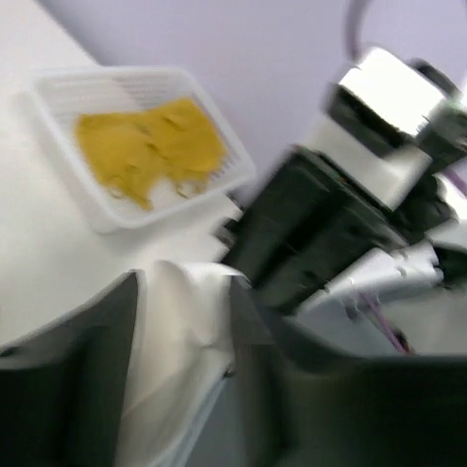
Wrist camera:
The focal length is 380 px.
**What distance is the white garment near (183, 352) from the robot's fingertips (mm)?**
About 28 mm.

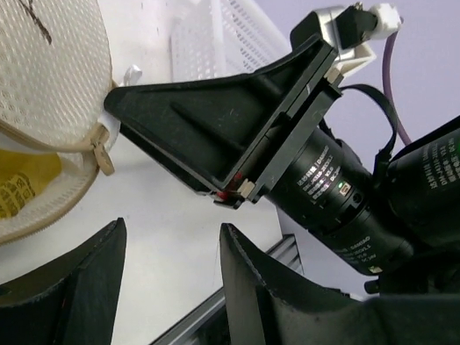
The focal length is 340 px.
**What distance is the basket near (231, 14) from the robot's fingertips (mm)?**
About 438 mm.

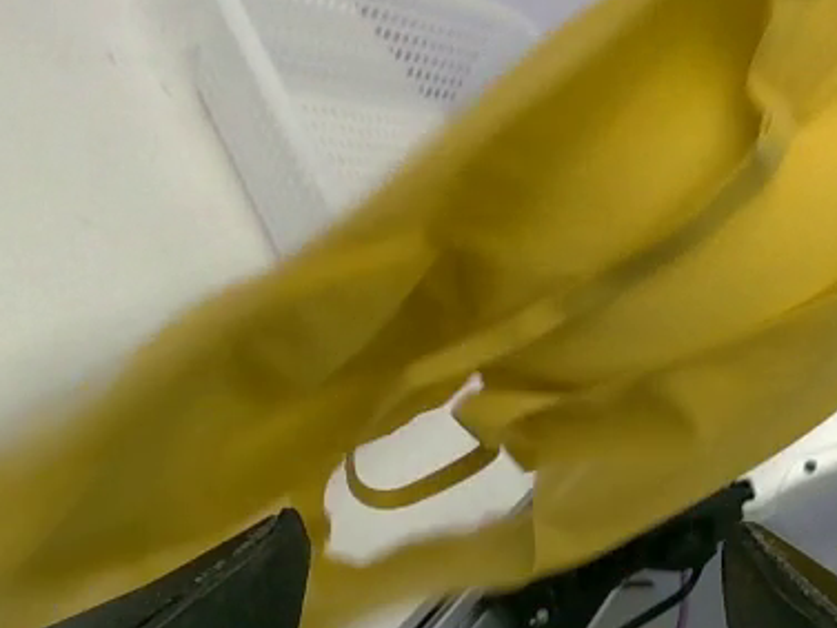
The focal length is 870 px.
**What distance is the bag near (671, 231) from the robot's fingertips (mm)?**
About 62 mm.

